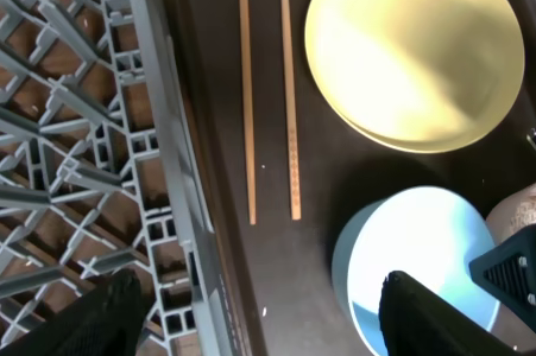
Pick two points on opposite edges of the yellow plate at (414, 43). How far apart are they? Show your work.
Real span ≈ 18.3 cm
Opposite edges: (306, 48), (522, 48)
Span in pixels = 522 - 306 = 216 px
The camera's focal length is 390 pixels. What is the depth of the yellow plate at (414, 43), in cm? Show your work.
Depth = focal length · real span / span in pixels = 390 · 18.3 / 216 = 33.0 cm
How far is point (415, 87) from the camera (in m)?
0.328
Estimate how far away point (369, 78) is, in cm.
32.7
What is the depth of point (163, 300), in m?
0.281
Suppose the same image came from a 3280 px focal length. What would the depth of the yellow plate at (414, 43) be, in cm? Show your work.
Depth = focal length · real span / span in pixels = 3280 · 18.3 / 216 = 277.9 cm
